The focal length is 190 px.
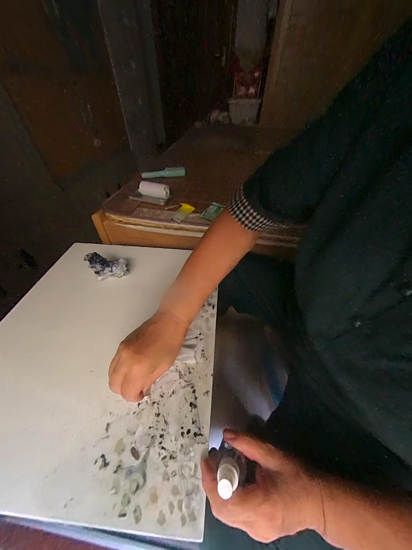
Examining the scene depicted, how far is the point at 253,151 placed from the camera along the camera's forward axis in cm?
58.9

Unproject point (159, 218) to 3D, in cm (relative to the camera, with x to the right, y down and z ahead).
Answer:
(-14.3, -17.6, 58.9)

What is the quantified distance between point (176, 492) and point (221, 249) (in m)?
0.289

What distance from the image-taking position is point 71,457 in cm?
22.6

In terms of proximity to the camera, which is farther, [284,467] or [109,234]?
[109,234]

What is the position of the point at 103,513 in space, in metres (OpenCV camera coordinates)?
(-0.107, 0.248, 0.198)

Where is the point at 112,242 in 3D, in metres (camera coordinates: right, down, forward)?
(-0.338, -0.118, 0.683)

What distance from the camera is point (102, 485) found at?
211mm

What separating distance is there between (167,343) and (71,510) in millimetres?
186

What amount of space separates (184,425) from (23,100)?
0.611 metres

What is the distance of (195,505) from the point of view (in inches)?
7.99

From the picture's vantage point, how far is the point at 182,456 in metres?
0.228

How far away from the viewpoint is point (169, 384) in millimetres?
280

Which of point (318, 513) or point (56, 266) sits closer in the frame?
point (318, 513)

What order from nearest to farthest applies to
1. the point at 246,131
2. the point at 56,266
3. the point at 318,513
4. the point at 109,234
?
the point at 318,513
the point at 56,266
the point at 246,131
the point at 109,234

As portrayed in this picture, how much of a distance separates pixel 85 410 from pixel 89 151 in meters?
0.590

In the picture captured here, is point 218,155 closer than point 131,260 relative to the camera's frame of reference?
No

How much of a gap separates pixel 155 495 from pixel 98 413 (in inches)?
4.56

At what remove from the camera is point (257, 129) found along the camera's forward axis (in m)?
0.533

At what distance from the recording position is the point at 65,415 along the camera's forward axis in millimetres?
256

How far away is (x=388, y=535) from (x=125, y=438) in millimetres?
276

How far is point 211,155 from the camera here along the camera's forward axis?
60.7 centimetres

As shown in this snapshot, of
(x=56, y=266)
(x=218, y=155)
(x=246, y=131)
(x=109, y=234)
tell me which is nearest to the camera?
(x=56, y=266)
